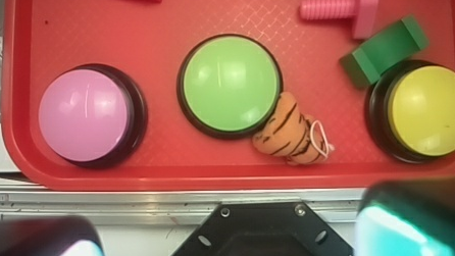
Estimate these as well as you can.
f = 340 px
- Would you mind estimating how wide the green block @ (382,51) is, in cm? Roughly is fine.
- roughly 3 cm
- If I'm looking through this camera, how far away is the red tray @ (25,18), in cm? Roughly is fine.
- roughly 29 cm
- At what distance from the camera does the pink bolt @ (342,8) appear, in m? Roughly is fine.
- roughly 0.27 m
